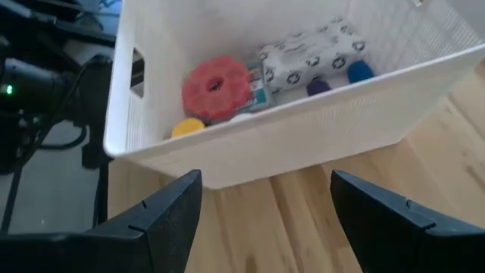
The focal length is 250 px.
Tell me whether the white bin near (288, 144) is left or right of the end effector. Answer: right
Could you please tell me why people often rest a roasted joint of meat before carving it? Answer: Resting helps the meat keep more of its juices when it is carved.
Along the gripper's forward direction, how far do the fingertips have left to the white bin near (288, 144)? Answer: approximately 17.0 cm
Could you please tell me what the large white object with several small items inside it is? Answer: A white bin.
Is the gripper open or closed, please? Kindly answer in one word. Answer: Open
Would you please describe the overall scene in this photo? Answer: A white bin sits on a light wooden surface, holding a red round object, a patterned white item and a few small colourful things. Two dark gripper fingers reach in from the bottom edge of the photo. Some dark equipment with a small green light is visible on the left.
